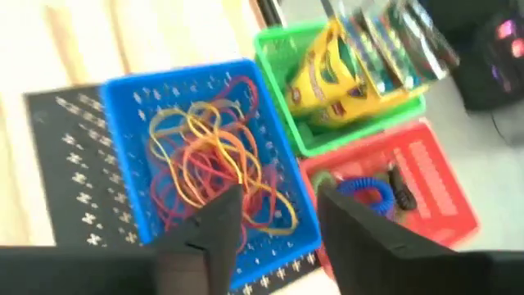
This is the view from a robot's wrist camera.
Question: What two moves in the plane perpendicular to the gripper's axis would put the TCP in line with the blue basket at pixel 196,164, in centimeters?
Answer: Go 6.0 cm to the left and 2.8 cm down.

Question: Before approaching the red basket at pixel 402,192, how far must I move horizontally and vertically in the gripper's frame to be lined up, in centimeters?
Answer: Aligning the claw with the red basket at pixel 402,192 in the tool frame takes 12.6 cm to the right and 7.3 cm down.

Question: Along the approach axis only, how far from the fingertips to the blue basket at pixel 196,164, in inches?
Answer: Something like 3.7 in.

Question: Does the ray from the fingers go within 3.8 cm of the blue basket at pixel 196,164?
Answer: no

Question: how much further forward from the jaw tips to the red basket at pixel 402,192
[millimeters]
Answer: Looks like 128 mm.

